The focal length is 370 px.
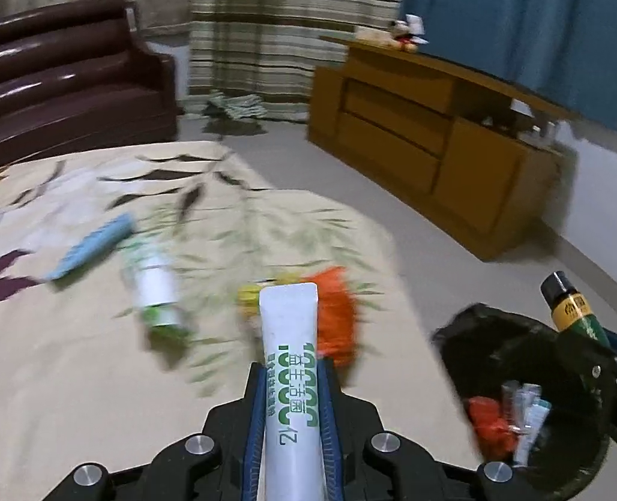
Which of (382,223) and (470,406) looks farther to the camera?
(382,223)

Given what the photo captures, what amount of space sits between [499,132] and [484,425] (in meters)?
1.202

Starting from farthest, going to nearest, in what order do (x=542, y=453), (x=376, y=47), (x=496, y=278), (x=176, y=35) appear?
(x=176, y=35) > (x=376, y=47) > (x=496, y=278) > (x=542, y=453)

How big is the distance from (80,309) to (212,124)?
238.5 centimetres

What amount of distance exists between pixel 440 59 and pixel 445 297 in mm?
1344

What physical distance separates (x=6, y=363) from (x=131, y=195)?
202mm

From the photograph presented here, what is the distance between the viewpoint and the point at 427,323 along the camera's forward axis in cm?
108.7

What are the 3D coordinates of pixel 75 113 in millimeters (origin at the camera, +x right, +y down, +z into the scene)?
(-1152, -719, 1493)

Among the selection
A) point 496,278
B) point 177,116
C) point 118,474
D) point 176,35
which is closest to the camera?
point 118,474

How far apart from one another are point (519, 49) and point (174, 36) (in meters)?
2.201

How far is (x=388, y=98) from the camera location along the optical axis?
1599 mm

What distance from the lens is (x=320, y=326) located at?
0.184m

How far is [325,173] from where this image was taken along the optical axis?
1871 mm

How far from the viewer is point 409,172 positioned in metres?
1.624

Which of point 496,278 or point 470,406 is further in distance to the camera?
point 496,278

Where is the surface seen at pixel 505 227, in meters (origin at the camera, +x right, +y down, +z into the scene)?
(0.808, -0.107, 1.360)

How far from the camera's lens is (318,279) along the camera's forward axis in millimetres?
195

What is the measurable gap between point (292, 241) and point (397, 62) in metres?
1.484

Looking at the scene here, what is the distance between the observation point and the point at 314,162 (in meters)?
1.980

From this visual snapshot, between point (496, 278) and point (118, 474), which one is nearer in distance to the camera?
point (118, 474)

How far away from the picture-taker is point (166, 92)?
1.856 metres

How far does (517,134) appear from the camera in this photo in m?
1.279

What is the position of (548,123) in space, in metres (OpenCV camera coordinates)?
(0.927, -0.510, 1.143)
